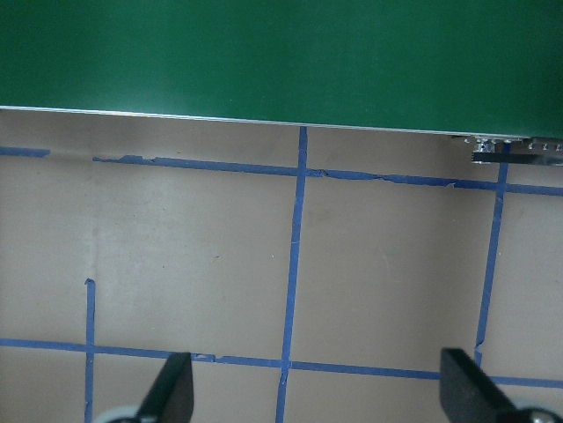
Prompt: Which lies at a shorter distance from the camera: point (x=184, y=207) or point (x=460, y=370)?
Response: point (x=460, y=370)

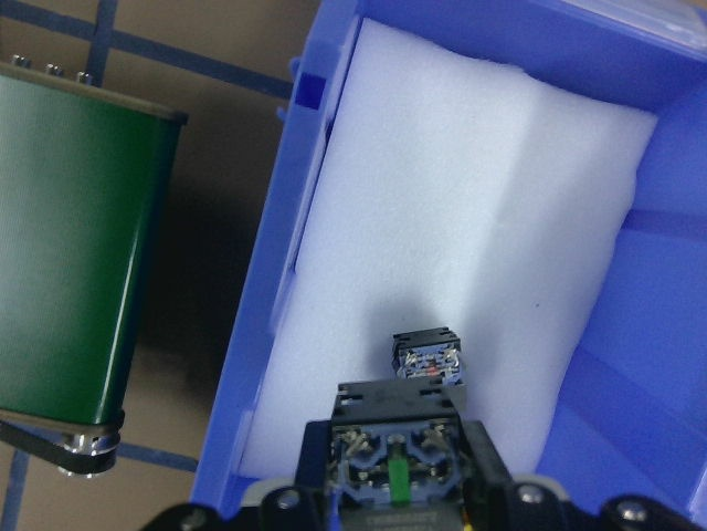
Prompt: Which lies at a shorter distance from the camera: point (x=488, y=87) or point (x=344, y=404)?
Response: point (x=344, y=404)

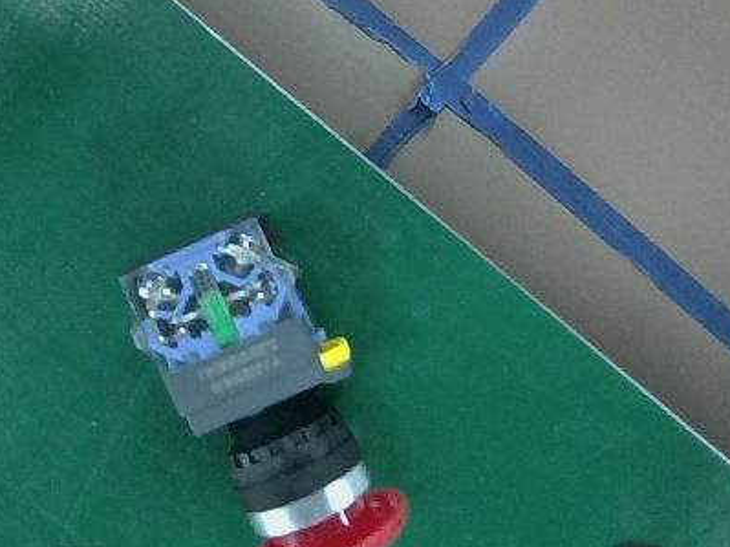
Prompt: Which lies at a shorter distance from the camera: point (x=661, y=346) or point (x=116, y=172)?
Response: point (x=116, y=172)

